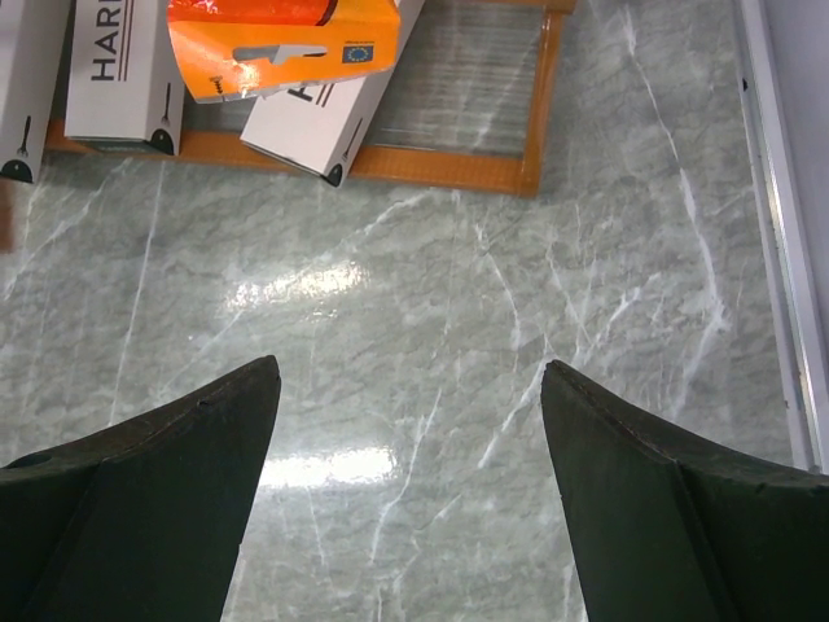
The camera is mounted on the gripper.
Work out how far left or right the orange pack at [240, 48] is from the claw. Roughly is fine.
It's 5 centimeters left.

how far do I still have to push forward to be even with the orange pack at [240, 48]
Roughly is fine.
8 centimeters or so.

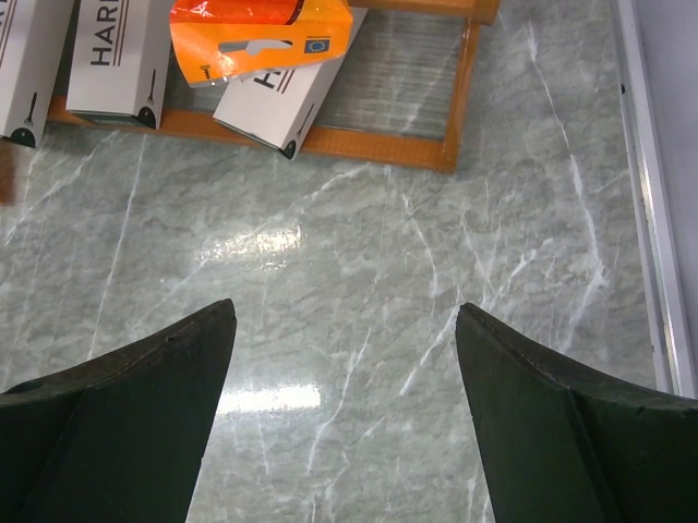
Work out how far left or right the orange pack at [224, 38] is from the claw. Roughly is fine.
It's 5 centimeters left.

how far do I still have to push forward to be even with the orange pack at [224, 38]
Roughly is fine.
9 centimeters or so.

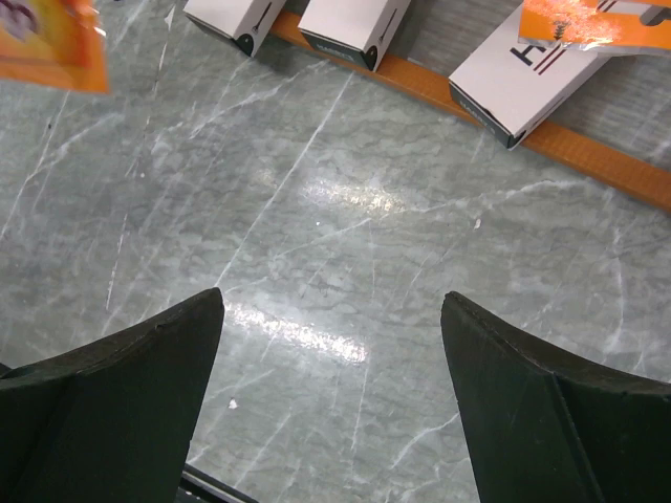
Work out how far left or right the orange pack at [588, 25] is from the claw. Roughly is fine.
It's 8 centimeters right.

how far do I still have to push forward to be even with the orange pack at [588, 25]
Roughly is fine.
5 centimeters or so.

